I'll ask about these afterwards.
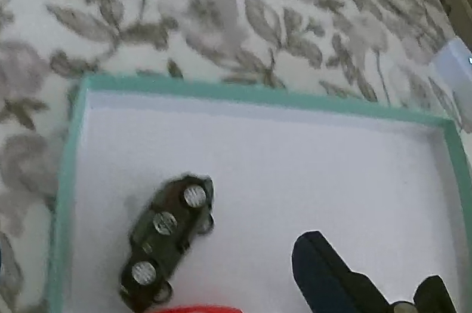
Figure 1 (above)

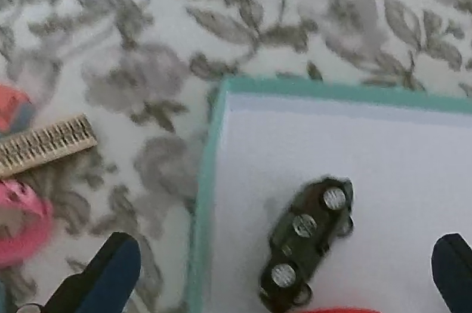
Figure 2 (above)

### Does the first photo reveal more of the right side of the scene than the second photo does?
yes

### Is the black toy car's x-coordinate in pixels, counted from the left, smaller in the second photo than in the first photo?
no

